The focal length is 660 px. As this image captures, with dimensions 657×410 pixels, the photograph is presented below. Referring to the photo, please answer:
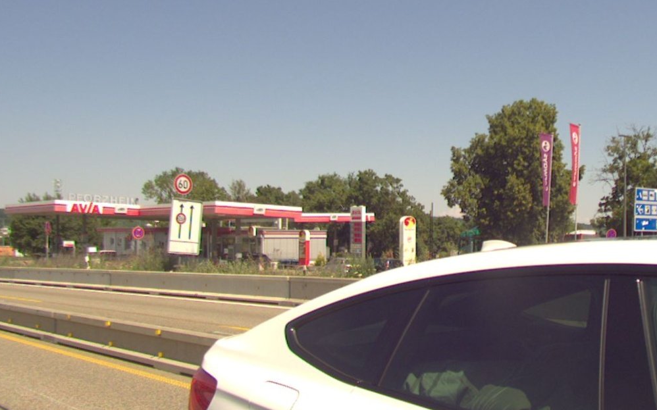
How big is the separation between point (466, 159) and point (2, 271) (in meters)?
26.6

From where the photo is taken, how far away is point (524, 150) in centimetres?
3682

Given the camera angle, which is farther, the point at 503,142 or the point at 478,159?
the point at 478,159

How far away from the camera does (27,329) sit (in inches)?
492

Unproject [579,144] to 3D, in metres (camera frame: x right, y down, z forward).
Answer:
(13.31, -3.17, 33.27)

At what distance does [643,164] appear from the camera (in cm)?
5176

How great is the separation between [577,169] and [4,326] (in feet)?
112

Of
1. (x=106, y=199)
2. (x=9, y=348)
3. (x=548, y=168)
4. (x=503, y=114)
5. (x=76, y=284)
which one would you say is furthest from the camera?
(x=106, y=199)

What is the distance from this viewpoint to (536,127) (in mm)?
36981

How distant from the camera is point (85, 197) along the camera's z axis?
179ft

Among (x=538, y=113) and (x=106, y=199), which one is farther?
(x=106, y=199)

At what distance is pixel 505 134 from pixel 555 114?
3382mm

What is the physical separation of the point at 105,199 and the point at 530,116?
112 feet

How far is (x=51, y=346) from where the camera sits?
1102 cm

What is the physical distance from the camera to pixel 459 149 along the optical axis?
40.7 m

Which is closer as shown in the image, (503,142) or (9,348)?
(9,348)

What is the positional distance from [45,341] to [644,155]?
2037 inches

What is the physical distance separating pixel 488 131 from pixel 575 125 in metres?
9.68

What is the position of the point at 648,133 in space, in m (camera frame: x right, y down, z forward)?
(27.32, -5.97, 52.68)

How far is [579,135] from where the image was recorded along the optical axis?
33.1 meters

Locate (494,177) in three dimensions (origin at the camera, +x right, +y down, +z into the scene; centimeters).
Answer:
(1028, -167, 3950)

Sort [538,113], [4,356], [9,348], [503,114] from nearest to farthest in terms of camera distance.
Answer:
[4,356], [9,348], [538,113], [503,114]

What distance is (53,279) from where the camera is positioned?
32.7 m
